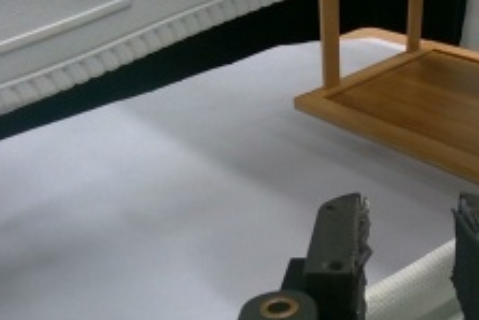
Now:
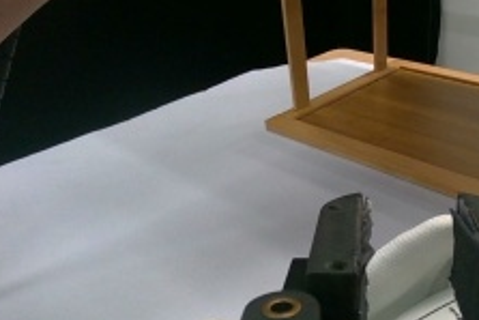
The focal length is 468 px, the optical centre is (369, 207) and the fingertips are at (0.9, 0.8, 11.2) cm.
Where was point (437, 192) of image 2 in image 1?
[473, 182]
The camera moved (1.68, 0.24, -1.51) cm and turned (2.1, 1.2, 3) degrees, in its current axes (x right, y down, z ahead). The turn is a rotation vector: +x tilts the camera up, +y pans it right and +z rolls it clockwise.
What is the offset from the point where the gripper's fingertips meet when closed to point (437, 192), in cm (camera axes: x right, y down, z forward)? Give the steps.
Same point in image 1: (473, 182)
Lens distortion: small
With the camera's turn undone = (473, 182) rotated by (-2.1, -1.2, -3) degrees = (462, 194)
Shift in x = 462 - 437 = 25 px
Pixels from centre = 462 - 369 = 93 px
Depth = (focal length * move right - pixels from centre * move ahead) / shift = (468 * 1.68 - 93 * (-1.51)) / 25 = (786.24 - (-140.43)) / 25 = 926.67 / 25 = 37.1 cm
Right of the camera = (x - centre x) * depth / focal length = (437 - 369) * 37.1 / 468 = 5.4 cm
Down from the camera = (y - centre y) * depth / focal length = (192 - 207) * 37.1 / 468 = -1.2 cm
From the fingertips = (right, down, depth) - fingertips = (5.4, -1.2, 37.1) - (0.9, 0.8, 11.2) = (4.5, -2.0, 25.9) cm
Between the fingers? no
